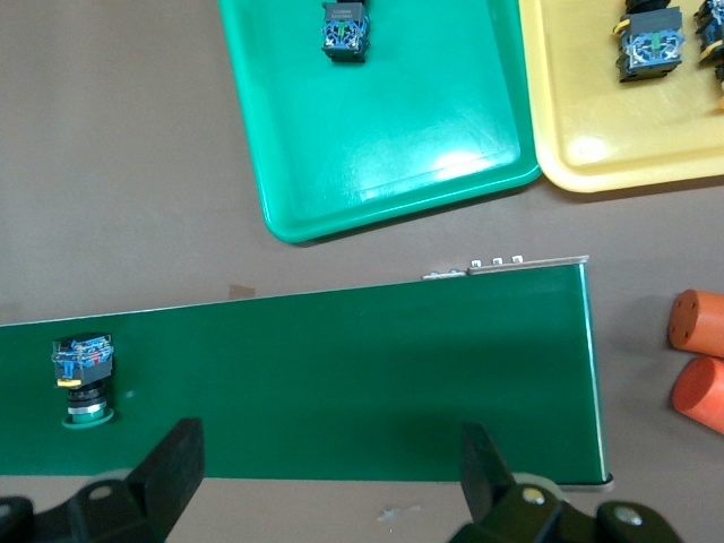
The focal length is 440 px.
- Looking at this photo, is point (87, 419) or point (97, 295) farther from where the picture was taken?
- point (97, 295)
- What distance separates point (208, 465) from the camera?
- 0.370 m
- What's the depth to point (453, 249)?
- 0.383 m
- What's the depth of point (479, 108) in this frame?
- 0.371 m
- Please verify whether the lens is less than 0.86 m from point (582, 241). (yes/no)
- yes
